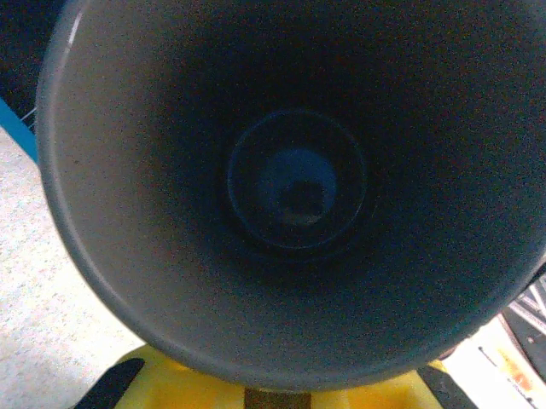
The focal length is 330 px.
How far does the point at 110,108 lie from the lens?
6.2 cm

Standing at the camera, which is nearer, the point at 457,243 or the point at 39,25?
the point at 457,243

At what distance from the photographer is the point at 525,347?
1.422ft

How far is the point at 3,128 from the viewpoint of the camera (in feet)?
1.847

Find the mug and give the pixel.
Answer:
(294, 182)

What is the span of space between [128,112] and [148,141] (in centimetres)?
1.0

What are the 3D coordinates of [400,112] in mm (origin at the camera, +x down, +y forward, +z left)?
(-25, 89, -34)

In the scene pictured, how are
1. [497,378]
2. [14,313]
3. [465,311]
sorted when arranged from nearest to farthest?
[465,311] → [14,313] → [497,378]

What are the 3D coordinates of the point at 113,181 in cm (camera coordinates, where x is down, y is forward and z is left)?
(-0.4, 6.3, 3.0)

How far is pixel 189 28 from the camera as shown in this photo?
7.0cm

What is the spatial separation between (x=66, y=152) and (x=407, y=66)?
72 millimetres

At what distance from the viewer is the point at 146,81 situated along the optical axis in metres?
0.070

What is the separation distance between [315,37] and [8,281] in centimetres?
48.6

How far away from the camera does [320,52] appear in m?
0.092

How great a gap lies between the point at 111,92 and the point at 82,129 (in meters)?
0.010

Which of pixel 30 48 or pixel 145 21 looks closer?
pixel 145 21

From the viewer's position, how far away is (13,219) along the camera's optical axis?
1.535 feet

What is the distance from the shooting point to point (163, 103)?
3.11 inches
